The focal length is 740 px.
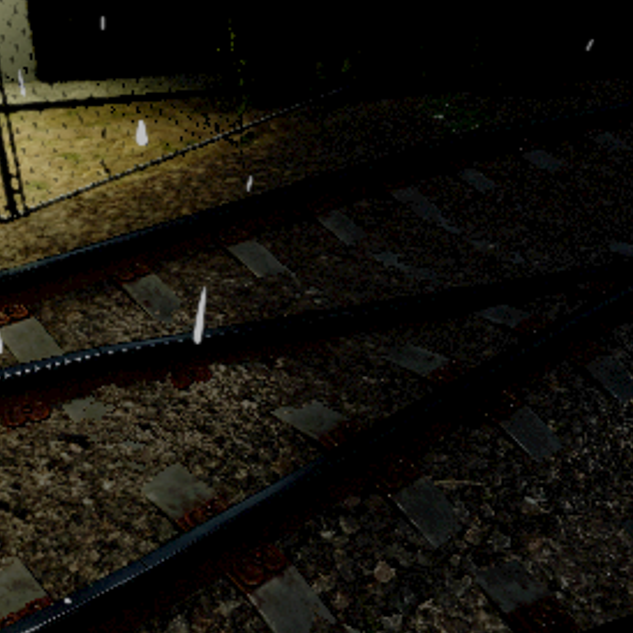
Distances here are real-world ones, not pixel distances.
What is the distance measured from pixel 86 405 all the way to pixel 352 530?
142 centimetres

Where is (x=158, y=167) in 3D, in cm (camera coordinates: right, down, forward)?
(-134, -122, 638)

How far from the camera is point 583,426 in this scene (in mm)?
3535

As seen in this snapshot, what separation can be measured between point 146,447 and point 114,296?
1.28m

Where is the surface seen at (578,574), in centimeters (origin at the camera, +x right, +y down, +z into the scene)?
(103, 102, 284)

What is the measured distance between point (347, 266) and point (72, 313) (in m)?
1.66

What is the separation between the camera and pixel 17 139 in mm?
6690

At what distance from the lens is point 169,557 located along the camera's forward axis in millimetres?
2436

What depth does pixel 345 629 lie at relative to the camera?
2521 millimetres

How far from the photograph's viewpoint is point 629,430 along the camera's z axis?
3567 millimetres

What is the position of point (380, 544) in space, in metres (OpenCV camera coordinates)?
(0.25, 0.90, 2.83)

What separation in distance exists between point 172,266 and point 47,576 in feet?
7.41

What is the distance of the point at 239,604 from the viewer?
2527 mm

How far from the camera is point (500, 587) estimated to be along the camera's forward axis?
108 inches

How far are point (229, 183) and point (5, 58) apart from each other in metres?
3.45

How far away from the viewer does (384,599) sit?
2.65 m

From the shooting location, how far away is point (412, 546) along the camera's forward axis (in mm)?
2854
